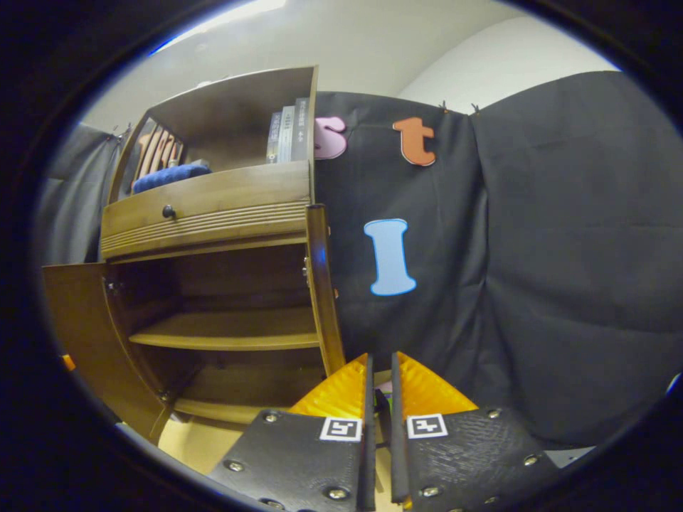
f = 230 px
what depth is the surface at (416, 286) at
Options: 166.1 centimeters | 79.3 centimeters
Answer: 79.3 centimeters
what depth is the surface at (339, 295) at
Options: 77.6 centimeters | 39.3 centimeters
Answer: 77.6 centimeters
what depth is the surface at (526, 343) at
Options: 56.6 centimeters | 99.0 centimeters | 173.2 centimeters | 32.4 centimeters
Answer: 56.6 centimeters
